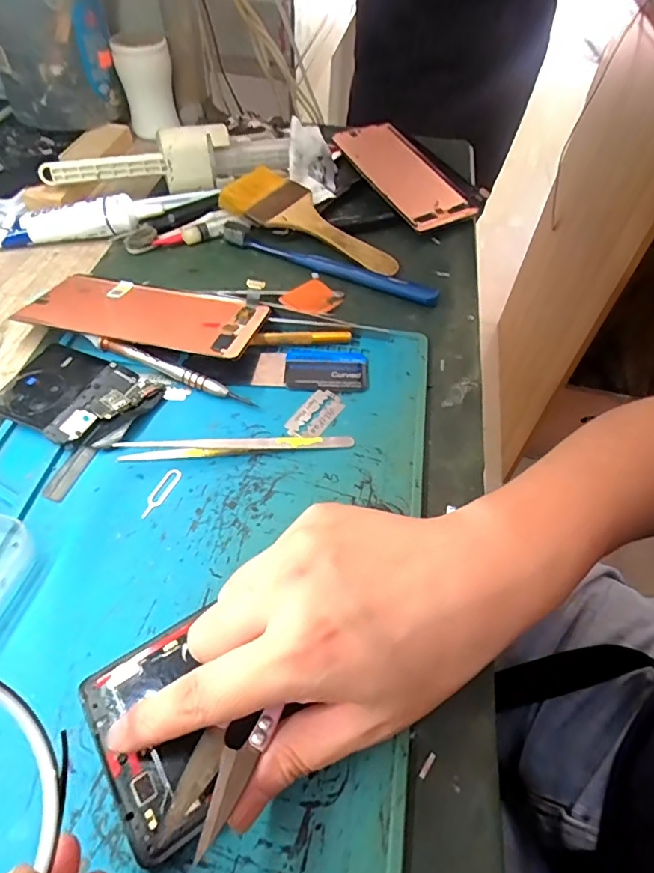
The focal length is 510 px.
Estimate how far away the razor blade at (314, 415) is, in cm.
31.7
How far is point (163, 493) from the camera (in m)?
0.277
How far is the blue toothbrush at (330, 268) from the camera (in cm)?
40.7
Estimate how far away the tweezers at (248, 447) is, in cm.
29.8
